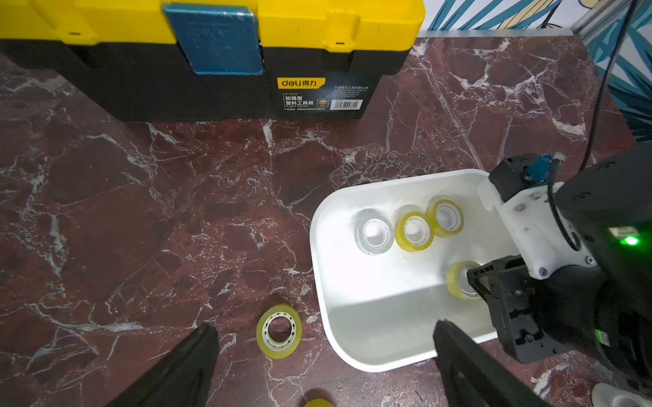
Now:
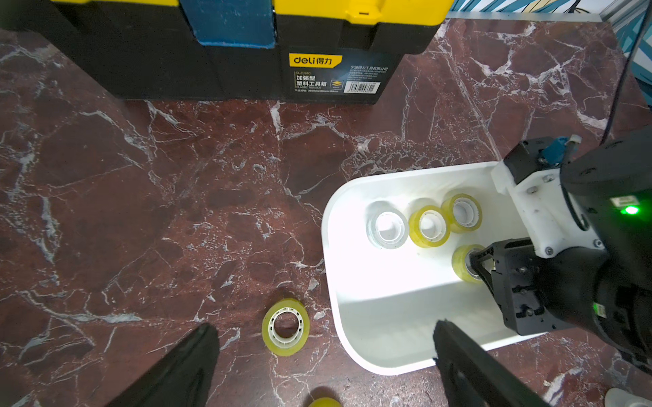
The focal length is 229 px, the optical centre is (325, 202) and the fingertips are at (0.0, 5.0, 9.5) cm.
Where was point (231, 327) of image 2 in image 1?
[228, 333]
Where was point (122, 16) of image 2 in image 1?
[126, 53]
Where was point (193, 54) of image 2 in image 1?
[189, 82]
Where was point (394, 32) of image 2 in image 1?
[369, 57]
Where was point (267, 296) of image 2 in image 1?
[261, 302]
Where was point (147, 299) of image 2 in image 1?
[148, 308]
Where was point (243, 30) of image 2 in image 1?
[233, 61]
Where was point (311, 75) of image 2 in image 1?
[299, 95]
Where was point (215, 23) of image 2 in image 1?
[209, 55]
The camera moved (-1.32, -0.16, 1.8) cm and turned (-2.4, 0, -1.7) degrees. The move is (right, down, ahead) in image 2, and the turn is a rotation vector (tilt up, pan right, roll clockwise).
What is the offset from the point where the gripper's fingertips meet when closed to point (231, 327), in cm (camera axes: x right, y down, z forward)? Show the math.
In image 1: (228, 333)
Lens distortion: small
Without the rotation = (228, 333) rotated by (2.4, 0, 1.7) degrees = (227, 318)
Disparity in y = 318 - 327 = -9 px, too small to triangulate
Estimated depth: about 24.0 cm
Right of the camera: about -9.8 cm
Down from the camera: about 12.3 cm
From the fingertips = (right, down, depth) - fingertips = (-9.8, 12.3, 24.0) - (0.0, 5.0, 9.5) = (-9.8, 7.3, 14.5) cm
Would closing now pinch that exact spot? no
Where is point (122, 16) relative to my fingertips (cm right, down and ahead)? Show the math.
In image 1: (126, 53)
Lens distortion: small
Without the rotation = (126, 53) rotated by (2.4, 0, 1.7) degrees = (125, 33)
Disparity in y = 33 - 16 = 17 px
Pixels from centre = 33 - 202 = -169 px
Depth = (focal length * move down - pixels from centre * move ahead) / disparity = (229 * (-0.16) - (-169) * 1.8) / 17 = (-36.64 - (-304.2)) / 17 = 267.56 / 17 = 15.7 cm
Right of the camera: about -14.0 cm
Down from the camera: about -12.0 cm
From the fingertips = (right, down, depth) - fingertips = (-14.0, -12.0, 15.7) - (0.0, 5.0, 9.5) = (-14.0, -17.0, 6.2) cm
Would closing now pinch that exact spot? no
